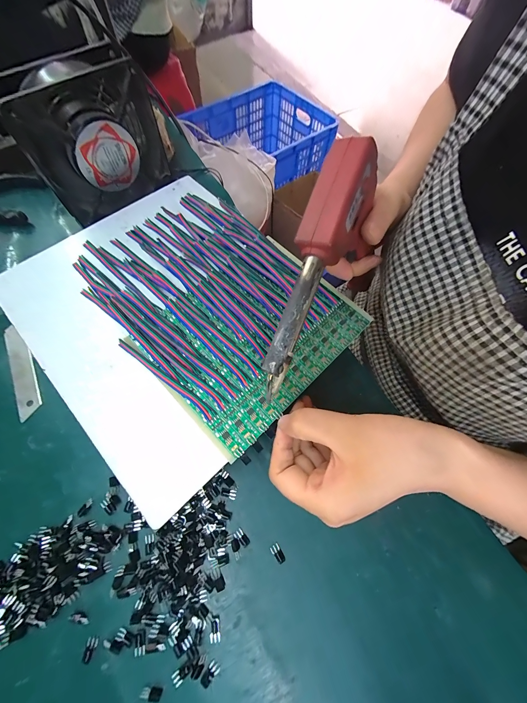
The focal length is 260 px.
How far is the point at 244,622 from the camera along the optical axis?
6.90 inches

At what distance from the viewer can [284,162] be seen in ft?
3.28

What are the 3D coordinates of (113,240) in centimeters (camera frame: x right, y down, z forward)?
(-14.3, -10.5, 24.9)

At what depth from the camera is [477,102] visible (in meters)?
0.17

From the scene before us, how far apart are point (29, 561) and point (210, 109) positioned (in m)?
1.42

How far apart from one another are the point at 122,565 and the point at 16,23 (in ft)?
1.85

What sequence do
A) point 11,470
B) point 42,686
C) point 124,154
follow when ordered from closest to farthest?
point 42,686 → point 11,470 → point 124,154

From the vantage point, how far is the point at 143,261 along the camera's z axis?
9.41 inches

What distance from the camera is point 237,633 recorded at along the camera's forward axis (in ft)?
0.57

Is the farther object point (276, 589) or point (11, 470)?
point (11, 470)

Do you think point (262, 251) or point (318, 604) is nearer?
point (318, 604)

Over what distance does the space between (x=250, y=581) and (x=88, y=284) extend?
266 millimetres

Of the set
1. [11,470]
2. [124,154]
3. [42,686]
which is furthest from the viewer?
[124,154]

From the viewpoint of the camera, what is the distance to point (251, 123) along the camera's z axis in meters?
1.25

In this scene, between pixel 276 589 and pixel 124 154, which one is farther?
pixel 124 154

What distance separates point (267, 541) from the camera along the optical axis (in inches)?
7.60

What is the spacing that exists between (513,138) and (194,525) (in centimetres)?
32.7

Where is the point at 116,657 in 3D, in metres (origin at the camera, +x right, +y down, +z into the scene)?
(-0.092, 0.191, 0.165)

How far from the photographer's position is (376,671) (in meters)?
0.17

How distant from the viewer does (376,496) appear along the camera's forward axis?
0.15 meters

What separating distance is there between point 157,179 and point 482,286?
0.34 meters

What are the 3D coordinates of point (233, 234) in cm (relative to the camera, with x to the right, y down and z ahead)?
(-2.9, -11.2, 25.2)

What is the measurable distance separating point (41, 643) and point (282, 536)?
16.5cm
